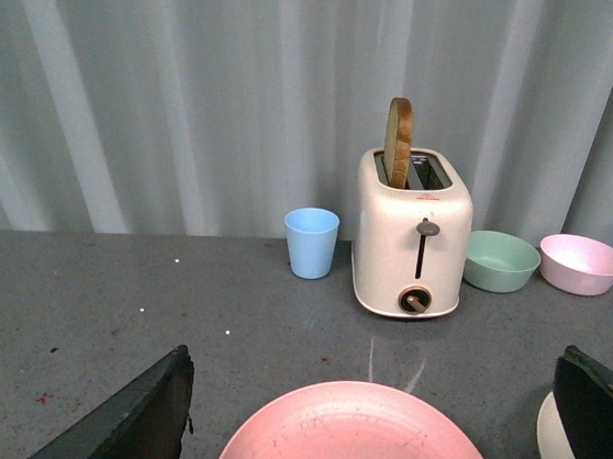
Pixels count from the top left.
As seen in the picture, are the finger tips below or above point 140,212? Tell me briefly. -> The finger tips appear below point 140,212 in the picture.
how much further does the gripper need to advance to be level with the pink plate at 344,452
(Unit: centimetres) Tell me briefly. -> Still 18.3 centimeters.
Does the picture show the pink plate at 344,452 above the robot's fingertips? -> No.
